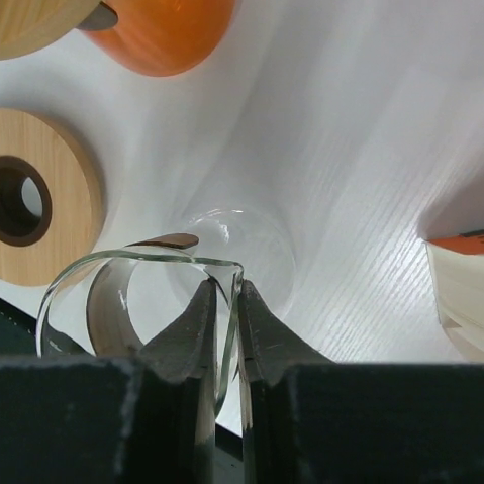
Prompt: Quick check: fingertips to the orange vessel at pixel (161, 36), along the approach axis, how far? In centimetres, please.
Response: 12.0 centimetres

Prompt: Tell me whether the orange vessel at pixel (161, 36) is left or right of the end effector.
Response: left

